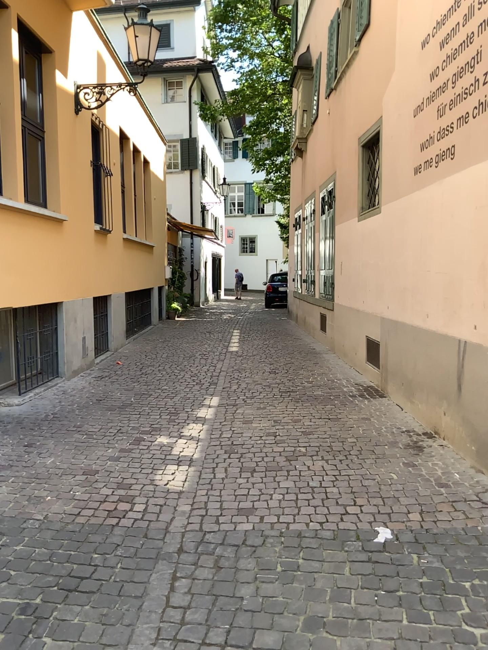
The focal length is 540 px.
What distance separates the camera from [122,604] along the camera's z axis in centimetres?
244

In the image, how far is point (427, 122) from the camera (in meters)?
4.69

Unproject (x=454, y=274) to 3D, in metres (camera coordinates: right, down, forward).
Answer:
(1.67, -0.39, 4.31)

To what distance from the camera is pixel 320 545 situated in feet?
9.60

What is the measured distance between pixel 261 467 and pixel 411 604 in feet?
5.92

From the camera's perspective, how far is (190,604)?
8.04 feet

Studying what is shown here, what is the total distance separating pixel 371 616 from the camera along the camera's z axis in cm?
233

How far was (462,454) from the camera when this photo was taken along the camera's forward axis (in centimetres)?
419

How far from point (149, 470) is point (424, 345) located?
2.63m

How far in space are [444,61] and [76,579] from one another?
4483 millimetres

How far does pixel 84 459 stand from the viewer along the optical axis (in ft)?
13.8

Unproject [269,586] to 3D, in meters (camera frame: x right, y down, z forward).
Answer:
(0.12, 1.25, 2.58)

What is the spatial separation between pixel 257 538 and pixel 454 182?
3.07 m

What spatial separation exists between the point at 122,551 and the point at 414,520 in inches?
65.8

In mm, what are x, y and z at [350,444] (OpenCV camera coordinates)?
(884, 1014, 4527)

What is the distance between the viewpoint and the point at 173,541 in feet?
9.91

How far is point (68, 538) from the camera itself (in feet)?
9.86
